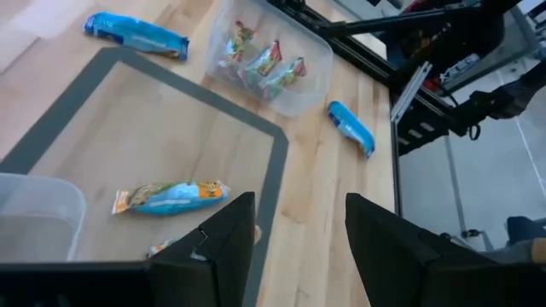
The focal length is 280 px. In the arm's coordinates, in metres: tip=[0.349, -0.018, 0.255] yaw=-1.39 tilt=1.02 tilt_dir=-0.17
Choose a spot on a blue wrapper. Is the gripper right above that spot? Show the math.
Blue wrapper: at (130, 31)
Going straight down, the gripper lands at: (172, 286)
Error right in the image ≈ -0.126 m
Error up in the image ≈ 0.300 m
Image right, in the arm's axes = (cos(yaw), sin(yaw)) = (cos(-1.39), sin(-1.39)) = (0.180, -0.984)
Image up, in the arm's axes = (-sin(yaw), cos(yaw)) = (0.984, 0.180)
Move = error right × image right + error up × image up = -0.126 × (0.180, -0.984) + 0.300 × (0.984, 0.180) = (0.273, 0.178) m
Goal = tip + move = (0.349, -0.018) + (0.273, 0.178) = (0.622, 0.160) m
Length of the move = √(0.273² + 0.178²) = 0.326 m
Lined up (within 0.02 m)? 0.326 ≥ 0.02, so no
